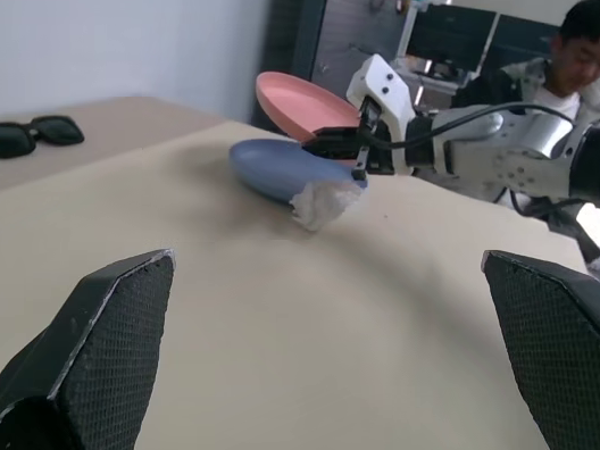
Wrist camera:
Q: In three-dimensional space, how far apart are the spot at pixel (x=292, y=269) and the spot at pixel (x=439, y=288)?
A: They're about 5.5 in apart.
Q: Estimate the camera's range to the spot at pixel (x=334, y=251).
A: Estimated at 17.8 in.
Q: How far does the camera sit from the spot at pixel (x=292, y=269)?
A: Somewhere near 16.1 in.
